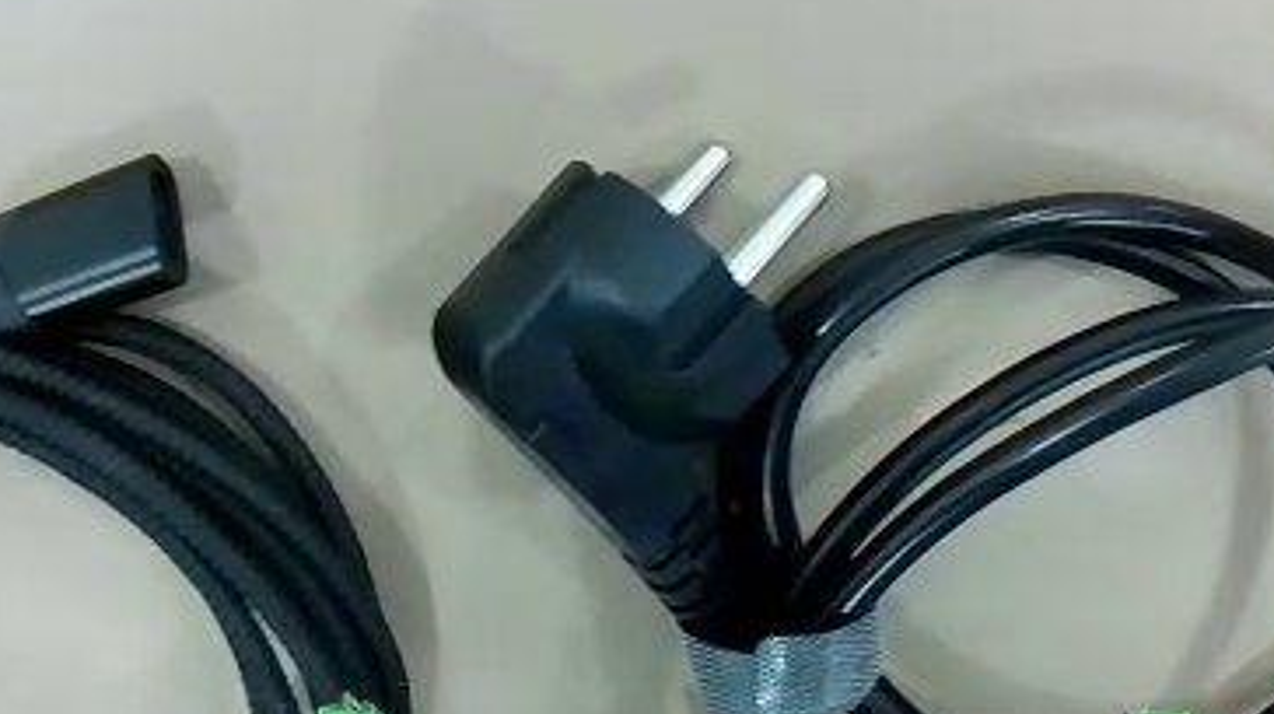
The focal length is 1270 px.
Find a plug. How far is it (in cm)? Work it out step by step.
Pixel: (610, 341)
Edges: (447, 302), (757, 401)
Span in pixels = √((757 - 447)² + (401 - 302)²) = 325 px
Real span ≈ 3.8 cm
Depth = focal length · real span / span in pixels = 1270 · 3.8 / 325 = 14.8 cm
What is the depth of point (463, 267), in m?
0.17
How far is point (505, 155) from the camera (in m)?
0.16
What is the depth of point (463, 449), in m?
0.18
